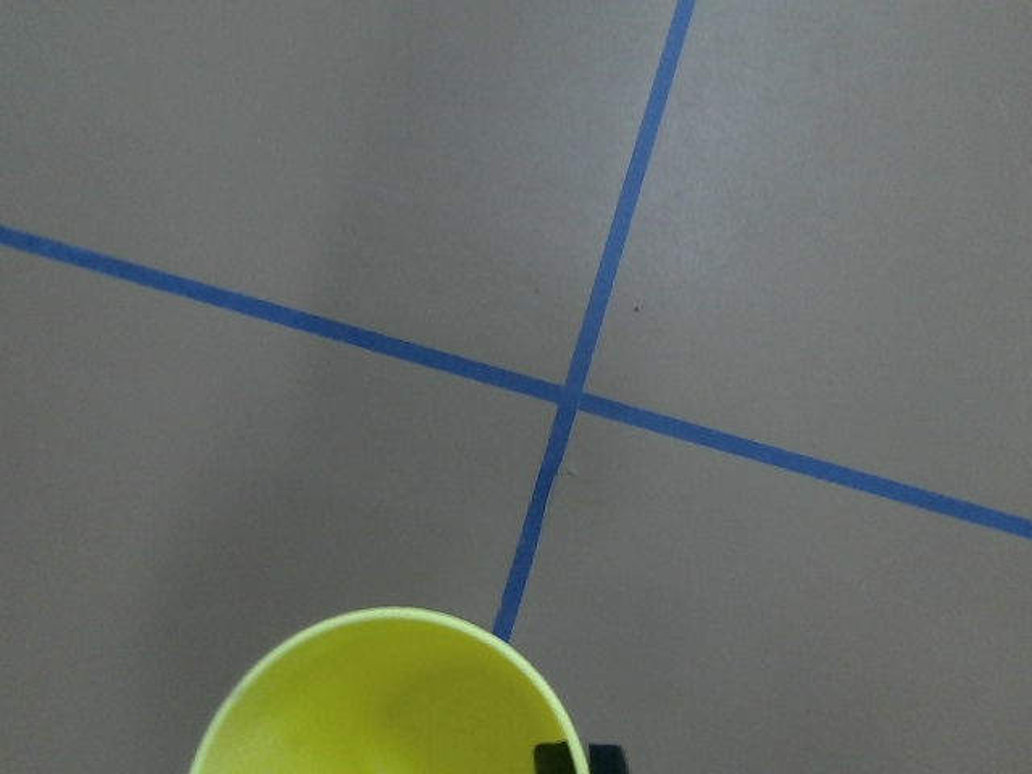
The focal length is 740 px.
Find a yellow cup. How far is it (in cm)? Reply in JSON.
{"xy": [384, 689], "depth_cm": 21.5}
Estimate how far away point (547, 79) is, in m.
0.422
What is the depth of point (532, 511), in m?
0.386
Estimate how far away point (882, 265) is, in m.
0.419
